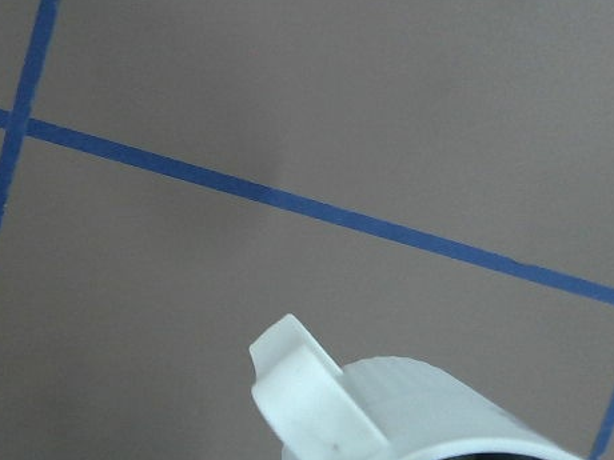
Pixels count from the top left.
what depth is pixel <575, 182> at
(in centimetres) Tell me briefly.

Somewhere near 38.5 centimeters.

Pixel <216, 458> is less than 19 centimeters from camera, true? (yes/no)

no

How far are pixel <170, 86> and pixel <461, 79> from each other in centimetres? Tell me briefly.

Straight line: 16.7 centimeters.

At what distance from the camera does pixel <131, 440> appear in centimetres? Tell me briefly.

Estimated at 35.9 centimeters.

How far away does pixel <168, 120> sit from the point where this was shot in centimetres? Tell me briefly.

Maybe 34.6 centimeters.

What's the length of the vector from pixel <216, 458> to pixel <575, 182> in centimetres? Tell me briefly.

Estimated: 27.2 centimeters.

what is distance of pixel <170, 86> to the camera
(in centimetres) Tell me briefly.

Its depth is about 34.4 centimeters.

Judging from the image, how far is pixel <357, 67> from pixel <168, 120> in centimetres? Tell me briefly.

11.1 centimeters

